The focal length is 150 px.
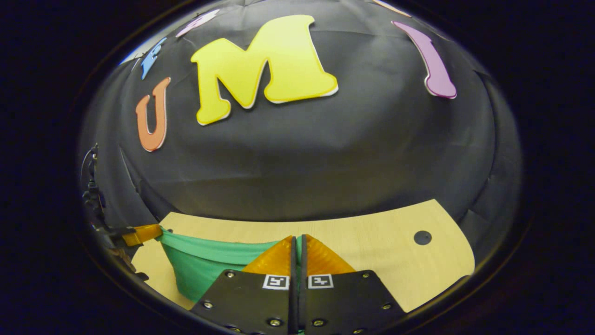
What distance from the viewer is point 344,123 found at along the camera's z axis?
0.897 feet

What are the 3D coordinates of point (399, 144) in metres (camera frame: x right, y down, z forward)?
(0.226, -0.070, 0.276)

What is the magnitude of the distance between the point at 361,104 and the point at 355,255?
1.195 feet

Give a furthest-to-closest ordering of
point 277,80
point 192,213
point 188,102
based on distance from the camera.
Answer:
1. point 192,213
2. point 188,102
3. point 277,80

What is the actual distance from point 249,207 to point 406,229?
446 mm

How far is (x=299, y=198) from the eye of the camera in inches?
14.69

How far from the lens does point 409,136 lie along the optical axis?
263 millimetres

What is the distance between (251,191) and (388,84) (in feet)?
1.442

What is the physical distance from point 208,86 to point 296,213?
458 millimetres

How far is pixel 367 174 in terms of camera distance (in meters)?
0.323

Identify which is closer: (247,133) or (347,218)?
(247,133)

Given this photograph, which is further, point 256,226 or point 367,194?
point 256,226

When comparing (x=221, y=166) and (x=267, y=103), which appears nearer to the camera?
(x=267, y=103)

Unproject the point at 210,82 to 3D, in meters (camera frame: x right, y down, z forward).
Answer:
(-0.224, -0.256, 0.261)

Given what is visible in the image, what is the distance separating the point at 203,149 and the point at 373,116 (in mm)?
419

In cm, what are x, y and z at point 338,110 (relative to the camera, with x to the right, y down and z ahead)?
(7.8, -13.6, 26.4)

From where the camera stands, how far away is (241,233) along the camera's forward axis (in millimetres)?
386

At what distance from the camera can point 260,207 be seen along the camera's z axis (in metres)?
0.404

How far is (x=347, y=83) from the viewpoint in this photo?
0.235m

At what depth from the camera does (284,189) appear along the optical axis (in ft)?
1.191

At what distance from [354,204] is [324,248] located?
29.6 cm

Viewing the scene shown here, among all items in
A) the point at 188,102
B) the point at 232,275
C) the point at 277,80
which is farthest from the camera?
the point at 188,102

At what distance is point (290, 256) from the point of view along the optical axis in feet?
0.312
